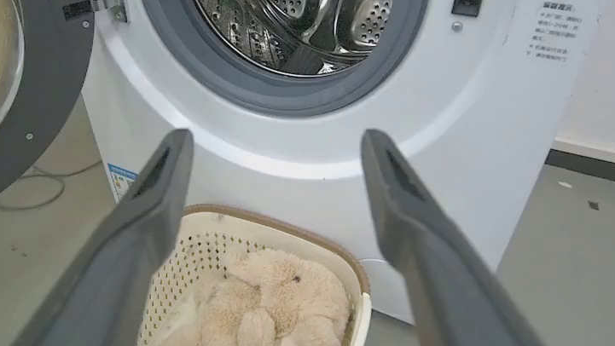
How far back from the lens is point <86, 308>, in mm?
64 mm
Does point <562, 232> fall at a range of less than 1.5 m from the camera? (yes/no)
yes
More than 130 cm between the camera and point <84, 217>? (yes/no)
no
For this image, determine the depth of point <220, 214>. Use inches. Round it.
24 in
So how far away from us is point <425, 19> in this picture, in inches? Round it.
15 in
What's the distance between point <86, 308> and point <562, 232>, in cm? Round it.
92 cm
